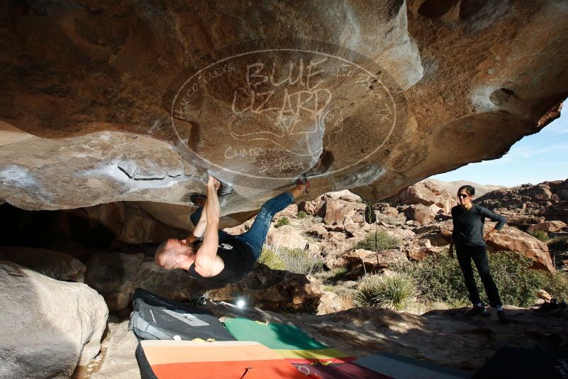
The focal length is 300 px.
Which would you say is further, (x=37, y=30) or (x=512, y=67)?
(x=512, y=67)

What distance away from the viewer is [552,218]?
20969 mm

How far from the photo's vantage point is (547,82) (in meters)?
3.61

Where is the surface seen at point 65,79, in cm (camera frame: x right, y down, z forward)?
(-155, -78, 213)

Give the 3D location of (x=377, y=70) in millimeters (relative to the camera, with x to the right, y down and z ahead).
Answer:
(864, -1096, 2766)

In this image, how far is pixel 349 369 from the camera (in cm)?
305

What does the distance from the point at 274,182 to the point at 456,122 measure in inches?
113

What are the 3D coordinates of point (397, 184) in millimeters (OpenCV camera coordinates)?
(2239, -105, 5914)

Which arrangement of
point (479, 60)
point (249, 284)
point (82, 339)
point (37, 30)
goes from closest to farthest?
point (37, 30), point (82, 339), point (479, 60), point (249, 284)

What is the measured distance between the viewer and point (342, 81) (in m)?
2.64

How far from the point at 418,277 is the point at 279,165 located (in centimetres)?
965

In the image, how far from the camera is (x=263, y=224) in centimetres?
389

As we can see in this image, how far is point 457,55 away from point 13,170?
5.06 metres

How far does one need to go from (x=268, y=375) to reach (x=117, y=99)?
262cm

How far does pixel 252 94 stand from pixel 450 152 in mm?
4233

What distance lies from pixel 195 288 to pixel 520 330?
17.7ft

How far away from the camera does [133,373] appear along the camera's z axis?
8.98 ft

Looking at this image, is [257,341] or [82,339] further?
[257,341]

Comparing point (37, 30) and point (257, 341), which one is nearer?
point (37, 30)

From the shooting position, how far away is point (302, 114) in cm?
277

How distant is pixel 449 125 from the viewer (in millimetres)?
4508

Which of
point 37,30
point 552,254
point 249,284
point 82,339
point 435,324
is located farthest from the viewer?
point 552,254

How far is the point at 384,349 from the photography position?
415cm
